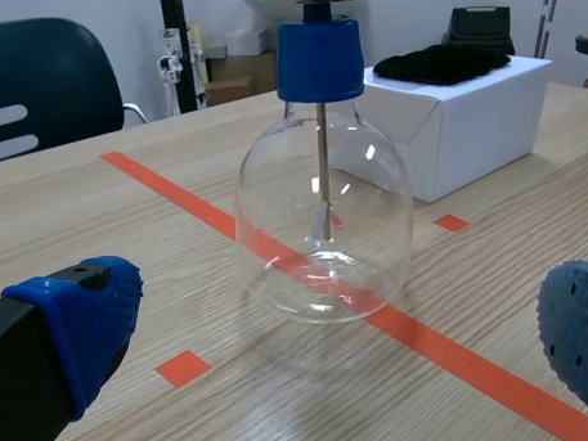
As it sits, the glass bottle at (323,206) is 104 millimeters tall.
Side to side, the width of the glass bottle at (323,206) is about 86 millimeters.
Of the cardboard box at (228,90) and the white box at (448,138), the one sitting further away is the cardboard box.
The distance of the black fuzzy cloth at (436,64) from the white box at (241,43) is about 2338 millimeters.
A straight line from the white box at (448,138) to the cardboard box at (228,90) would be 2157 millimeters long.
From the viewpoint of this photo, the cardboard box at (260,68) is 2486 millimeters away.
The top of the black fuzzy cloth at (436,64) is 91 millimeters above the table.
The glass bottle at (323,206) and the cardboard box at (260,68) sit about 2490 millimeters from each other.
